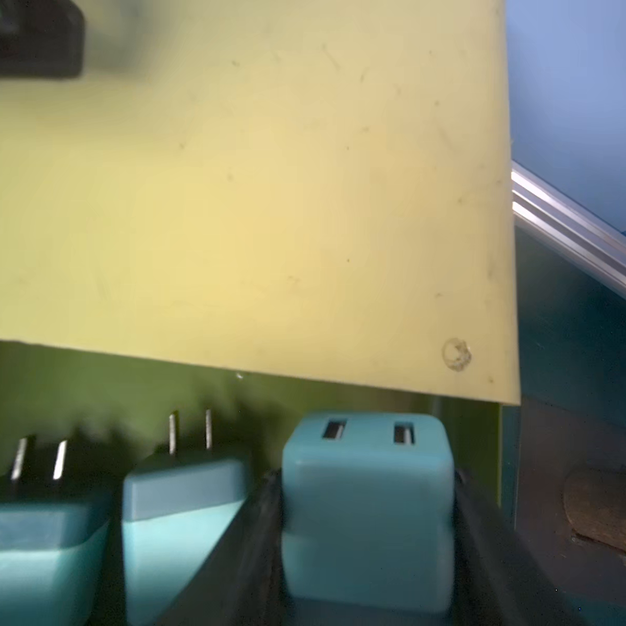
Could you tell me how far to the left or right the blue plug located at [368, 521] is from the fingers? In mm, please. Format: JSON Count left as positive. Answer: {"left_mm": -4}
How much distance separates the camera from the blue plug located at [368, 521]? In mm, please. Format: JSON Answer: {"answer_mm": 82}
